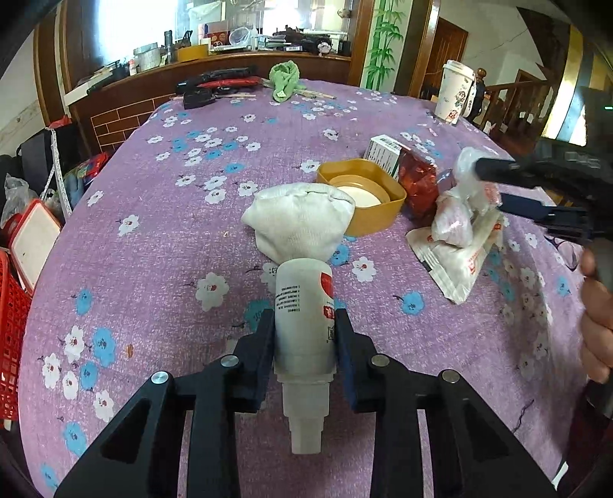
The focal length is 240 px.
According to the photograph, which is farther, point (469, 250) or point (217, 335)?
point (469, 250)

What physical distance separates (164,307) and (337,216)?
12.3cm

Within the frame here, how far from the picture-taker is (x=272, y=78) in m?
0.420

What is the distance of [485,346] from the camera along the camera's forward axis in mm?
128

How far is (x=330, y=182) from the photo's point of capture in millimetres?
198

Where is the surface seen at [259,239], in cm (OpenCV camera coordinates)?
(-2.9, -1.0, 15.0)

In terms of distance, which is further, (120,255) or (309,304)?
(120,255)

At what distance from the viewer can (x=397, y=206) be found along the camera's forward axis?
174mm

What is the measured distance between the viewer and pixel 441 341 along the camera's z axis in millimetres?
131

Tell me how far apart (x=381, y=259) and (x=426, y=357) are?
7.8 centimetres

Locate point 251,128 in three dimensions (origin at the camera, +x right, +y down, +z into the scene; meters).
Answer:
(-0.075, -0.177, 0.291)

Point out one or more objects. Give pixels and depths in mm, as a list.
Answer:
- yellow tub [379,218]: 175 mm
- purple flowered tablecloth [184,230]: 169 mm
- bag [460,215]: 141 mm
- white bottle [303,291]: 107 mm

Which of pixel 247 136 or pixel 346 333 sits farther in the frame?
pixel 247 136

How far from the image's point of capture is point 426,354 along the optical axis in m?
0.126

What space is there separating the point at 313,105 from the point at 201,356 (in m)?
0.441

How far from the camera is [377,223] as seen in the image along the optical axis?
179mm

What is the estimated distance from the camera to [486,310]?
0.147 m

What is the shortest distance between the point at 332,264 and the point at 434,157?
284 mm
